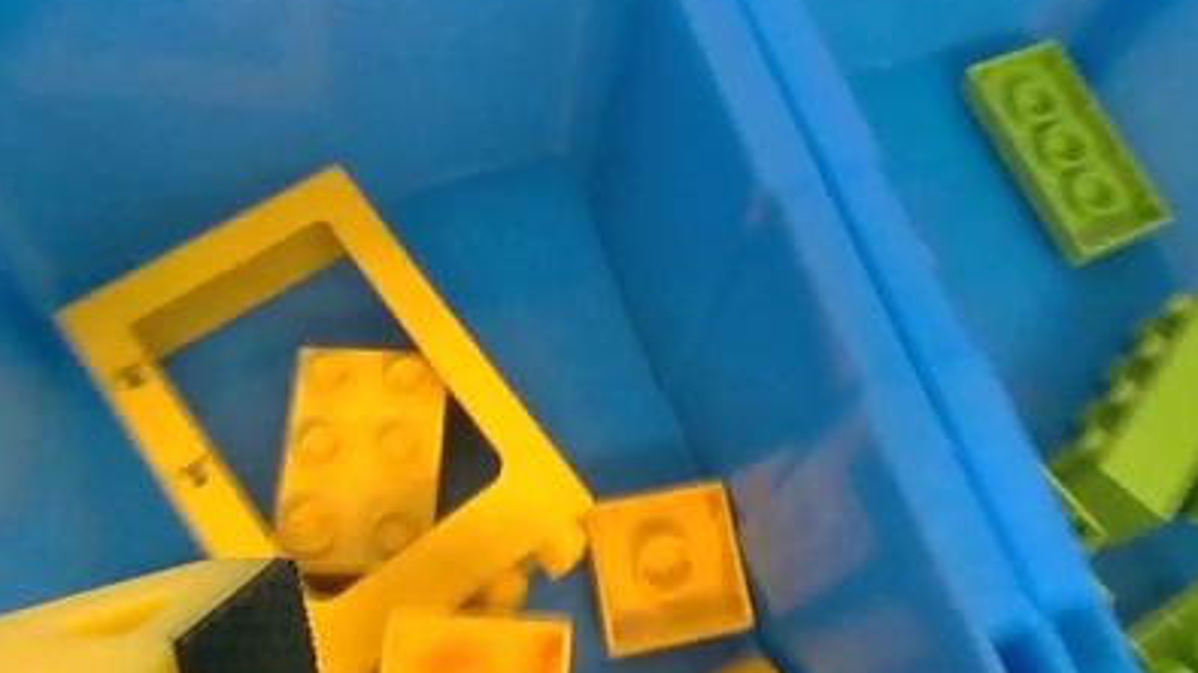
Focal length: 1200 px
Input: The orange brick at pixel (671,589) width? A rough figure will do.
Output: 3 centimeters
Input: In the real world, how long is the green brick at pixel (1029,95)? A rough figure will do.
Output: 6 centimeters
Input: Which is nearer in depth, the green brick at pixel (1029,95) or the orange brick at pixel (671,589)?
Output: the orange brick
